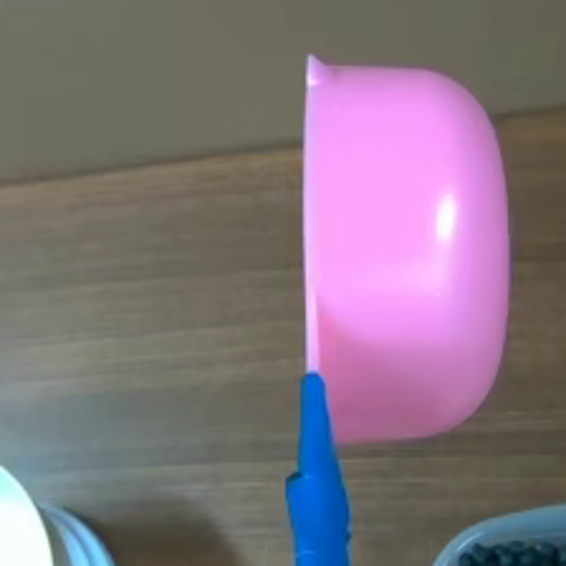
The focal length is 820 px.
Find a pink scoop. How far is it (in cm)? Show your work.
Pixel: (405, 203)
Endpoints: (304, 250), (506, 250)
Size in pixels = 506 - 304 = 202 px
True size: about 3.4 cm
Distance = focal length * true size / size in pixels = 820 * 3.4 / 202 = 13.8 cm
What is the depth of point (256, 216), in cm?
56.5
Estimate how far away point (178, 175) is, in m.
0.593
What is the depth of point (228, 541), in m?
0.476
